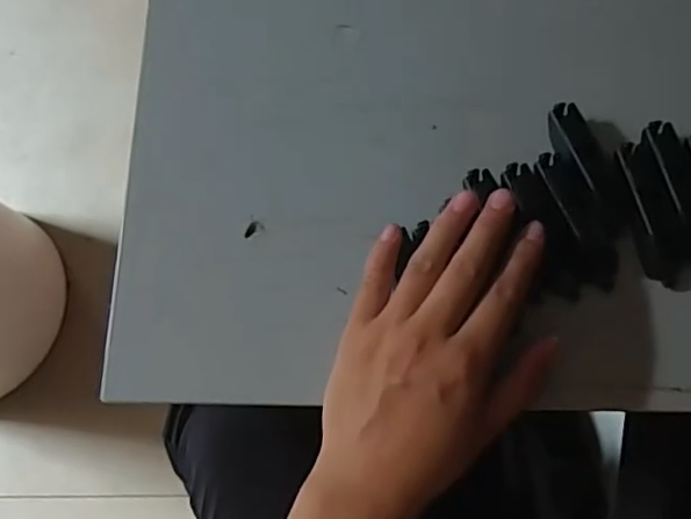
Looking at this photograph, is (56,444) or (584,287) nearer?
(584,287)

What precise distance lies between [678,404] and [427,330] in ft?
0.454

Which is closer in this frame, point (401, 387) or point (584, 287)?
point (401, 387)

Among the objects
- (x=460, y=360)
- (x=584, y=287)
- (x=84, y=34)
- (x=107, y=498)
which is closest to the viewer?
(x=460, y=360)

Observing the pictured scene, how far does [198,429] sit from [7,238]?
1.862 ft

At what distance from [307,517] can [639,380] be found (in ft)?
0.575

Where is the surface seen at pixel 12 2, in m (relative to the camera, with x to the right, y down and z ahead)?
(-0.522, -0.403, 1.043)

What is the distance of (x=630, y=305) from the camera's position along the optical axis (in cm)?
33.1

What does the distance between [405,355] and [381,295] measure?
3.4 centimetres

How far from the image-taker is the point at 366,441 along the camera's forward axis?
297 millimetres

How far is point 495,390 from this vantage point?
0.297m

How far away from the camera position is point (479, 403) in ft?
0.961

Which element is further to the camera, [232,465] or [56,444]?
[56,444]

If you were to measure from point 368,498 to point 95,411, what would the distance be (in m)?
0.707

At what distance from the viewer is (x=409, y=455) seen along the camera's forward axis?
29.1 cm

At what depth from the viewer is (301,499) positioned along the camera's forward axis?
308 millimetres

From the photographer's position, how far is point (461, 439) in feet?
0.967

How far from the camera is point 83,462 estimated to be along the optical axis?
89.3 cm

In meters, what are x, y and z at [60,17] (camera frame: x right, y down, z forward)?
(-0.445, -0.379, 1.039)

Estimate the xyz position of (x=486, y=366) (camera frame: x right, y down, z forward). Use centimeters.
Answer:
(6.2, 4.7, 28.7)

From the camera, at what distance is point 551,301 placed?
1.100ft

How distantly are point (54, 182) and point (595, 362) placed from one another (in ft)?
2.889

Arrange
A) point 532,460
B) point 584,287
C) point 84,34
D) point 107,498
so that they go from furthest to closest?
point 84,34 → point 107,498 → point 532,460 → point 584,287
